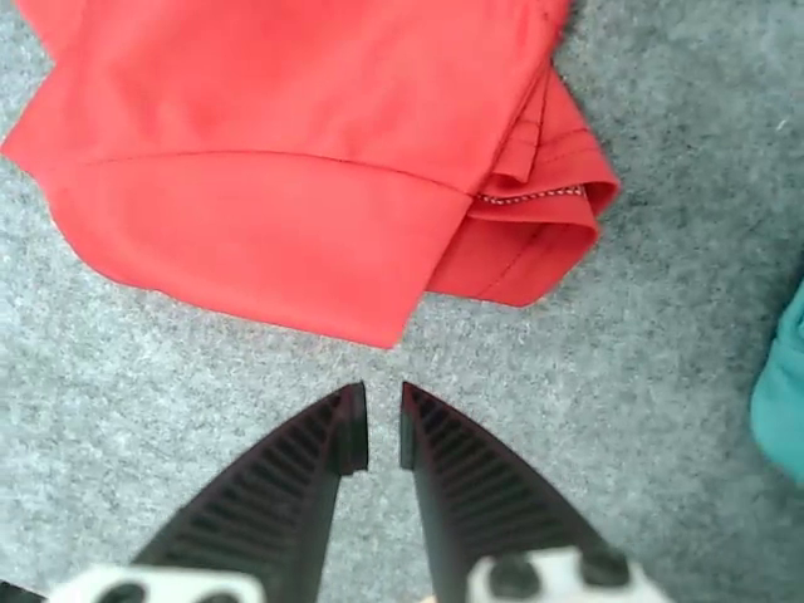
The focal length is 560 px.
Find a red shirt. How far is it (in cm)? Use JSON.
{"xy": [313, 163], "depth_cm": 17.3}
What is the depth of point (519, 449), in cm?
21.5
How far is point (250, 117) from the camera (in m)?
0.17
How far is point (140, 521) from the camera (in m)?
0.23
